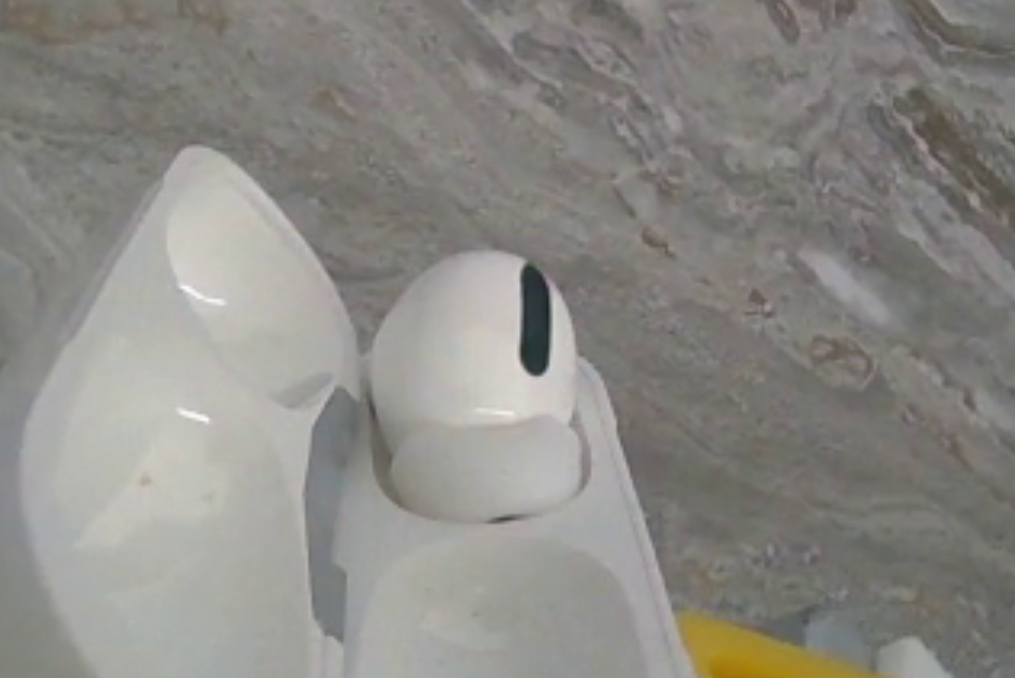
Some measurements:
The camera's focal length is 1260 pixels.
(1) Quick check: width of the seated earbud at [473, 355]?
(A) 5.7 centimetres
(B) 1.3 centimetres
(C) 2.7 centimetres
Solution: B
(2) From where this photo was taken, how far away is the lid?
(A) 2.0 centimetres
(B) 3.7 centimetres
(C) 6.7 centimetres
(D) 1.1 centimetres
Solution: C
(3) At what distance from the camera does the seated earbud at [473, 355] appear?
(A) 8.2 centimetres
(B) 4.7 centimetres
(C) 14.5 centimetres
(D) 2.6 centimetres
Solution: A
